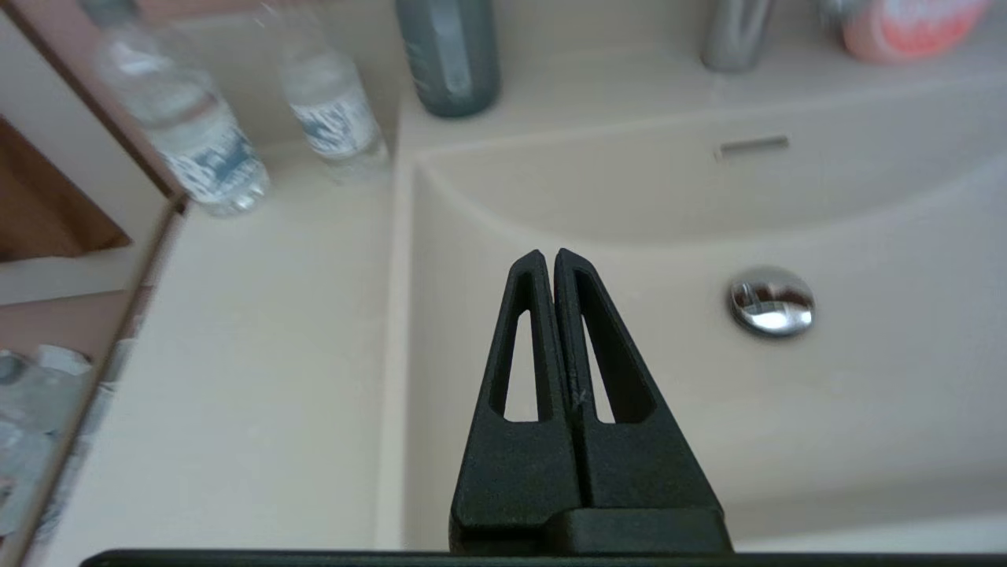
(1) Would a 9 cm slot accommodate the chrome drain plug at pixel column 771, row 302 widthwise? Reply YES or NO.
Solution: YES
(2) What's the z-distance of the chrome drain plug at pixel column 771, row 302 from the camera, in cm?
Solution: Around 43.2 cm.
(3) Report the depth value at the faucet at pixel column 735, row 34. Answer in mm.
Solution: Depth: 424 mm.
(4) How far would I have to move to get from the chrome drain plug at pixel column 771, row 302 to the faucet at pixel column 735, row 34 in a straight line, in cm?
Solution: Roughly 22.8 cm.
